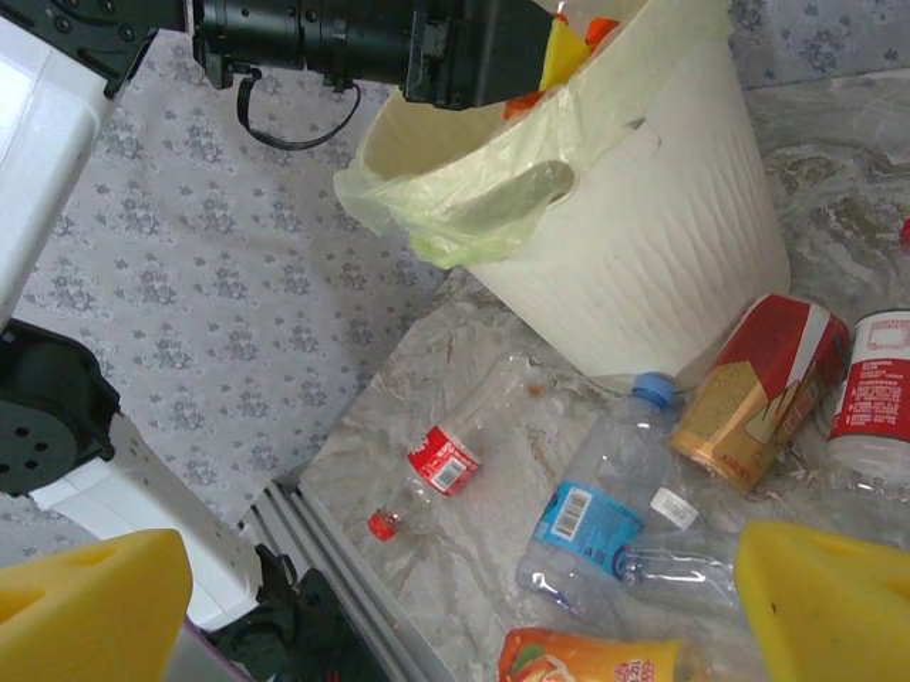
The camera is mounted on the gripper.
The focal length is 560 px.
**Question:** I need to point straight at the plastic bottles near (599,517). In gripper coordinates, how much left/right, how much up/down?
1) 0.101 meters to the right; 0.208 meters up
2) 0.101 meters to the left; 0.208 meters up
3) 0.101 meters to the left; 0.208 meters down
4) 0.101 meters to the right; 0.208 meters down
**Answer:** 4) 0.101 meters to the right; 0.208 meters down

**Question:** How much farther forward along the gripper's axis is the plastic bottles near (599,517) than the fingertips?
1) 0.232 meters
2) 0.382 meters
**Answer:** 1) 0.232 meters

